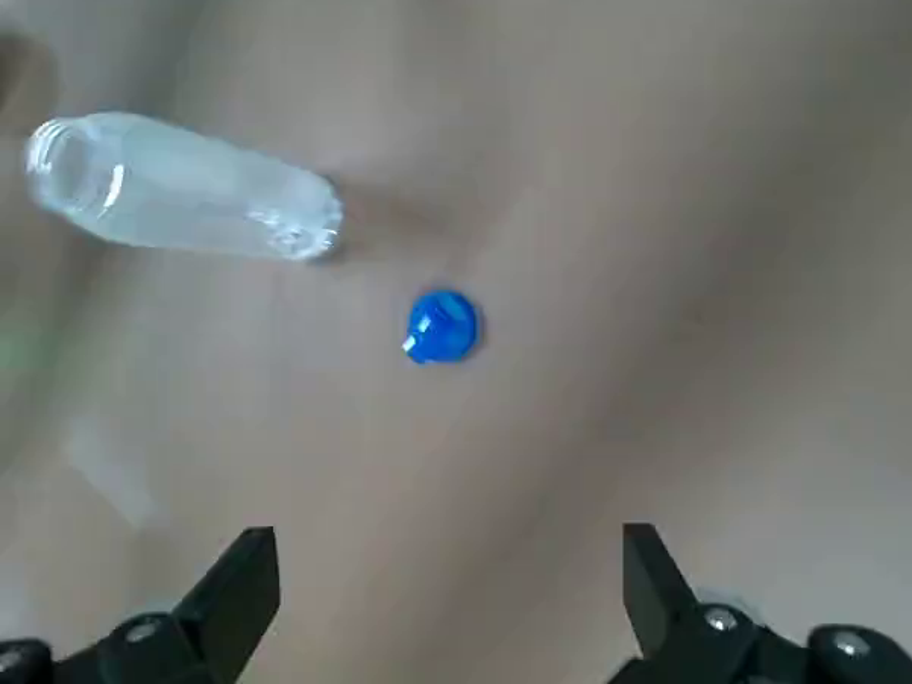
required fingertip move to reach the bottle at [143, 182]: 21.0 centimeters left, 11.8 centimeters up, 22.8 centimeters forward.
